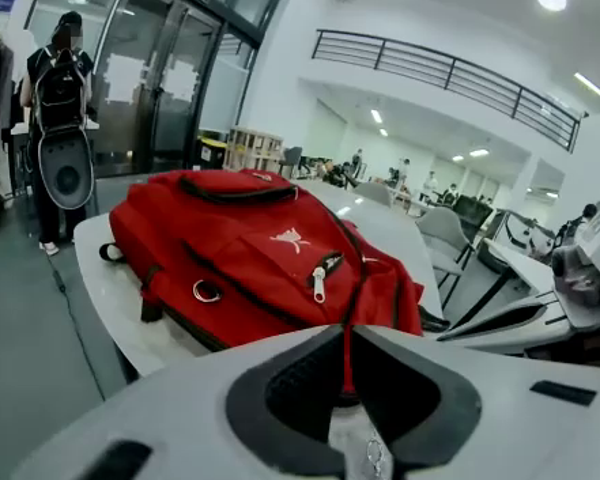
How much is the distance from point 527,191 to the backpack seen at 263,253? -> 5.02 meters
